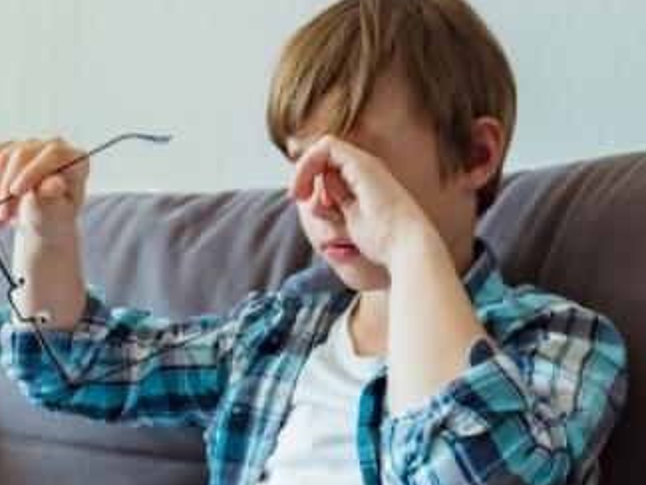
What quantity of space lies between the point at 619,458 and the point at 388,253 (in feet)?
0.81

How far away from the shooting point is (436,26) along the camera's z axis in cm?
101

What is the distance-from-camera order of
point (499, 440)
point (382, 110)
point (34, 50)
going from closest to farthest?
point (499, 440), point (382, 110), point (34, 50)

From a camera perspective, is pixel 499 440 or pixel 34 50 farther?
pixel 34 50

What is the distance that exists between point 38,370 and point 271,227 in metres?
0.27

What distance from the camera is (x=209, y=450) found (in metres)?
1.11

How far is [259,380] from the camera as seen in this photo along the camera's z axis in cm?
108

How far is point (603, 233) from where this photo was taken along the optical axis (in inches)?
39.7

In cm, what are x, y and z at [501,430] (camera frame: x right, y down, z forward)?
(11, 12, 78)

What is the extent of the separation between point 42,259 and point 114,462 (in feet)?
0.75

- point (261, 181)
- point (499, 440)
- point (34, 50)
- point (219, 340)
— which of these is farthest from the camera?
point (34, 50)

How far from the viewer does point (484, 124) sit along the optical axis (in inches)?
39.7

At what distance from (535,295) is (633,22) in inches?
15.5

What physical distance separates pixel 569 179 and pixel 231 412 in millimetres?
348

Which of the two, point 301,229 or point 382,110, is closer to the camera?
point 382,110

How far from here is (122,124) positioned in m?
1.73

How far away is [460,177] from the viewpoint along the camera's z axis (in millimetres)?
1002

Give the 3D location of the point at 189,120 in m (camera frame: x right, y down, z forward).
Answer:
(-0.18, -0.16, 1.65)

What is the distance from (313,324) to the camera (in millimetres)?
1096

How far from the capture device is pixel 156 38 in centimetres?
169

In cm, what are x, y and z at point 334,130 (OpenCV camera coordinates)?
(1, -9, 97)

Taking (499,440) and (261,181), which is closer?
(499,440)

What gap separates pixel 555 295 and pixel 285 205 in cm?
33
